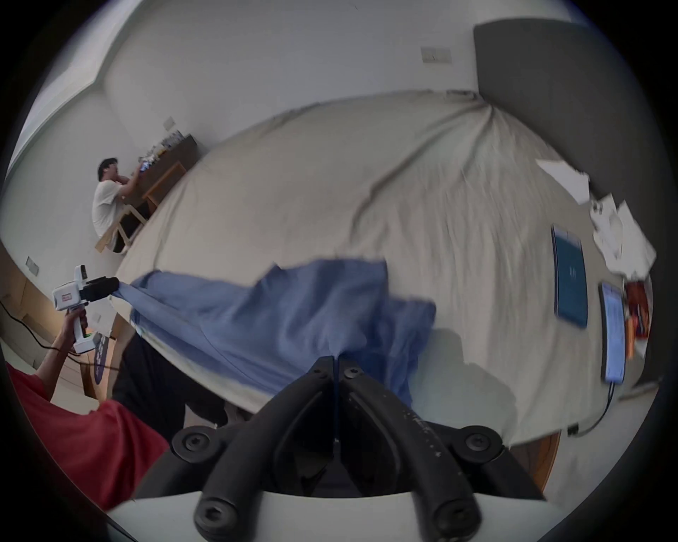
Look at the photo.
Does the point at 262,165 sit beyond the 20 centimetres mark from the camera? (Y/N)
Y

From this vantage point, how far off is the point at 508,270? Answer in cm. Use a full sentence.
The point at 508,270 lies at roughly 19.5 centimetres from the camera.

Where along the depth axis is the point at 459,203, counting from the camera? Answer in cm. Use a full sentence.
From the lens, the point at 459,203 is about 26.2 centimetres away.

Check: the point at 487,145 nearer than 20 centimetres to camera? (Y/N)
N

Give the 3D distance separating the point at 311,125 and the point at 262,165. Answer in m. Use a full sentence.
Measured point to point, the point at 311,125 and the point at 262,165 are 0.272 metres apart.

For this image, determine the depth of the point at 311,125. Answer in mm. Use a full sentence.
Measured from the camera, the point at 311,125 is 607 millimetres away.

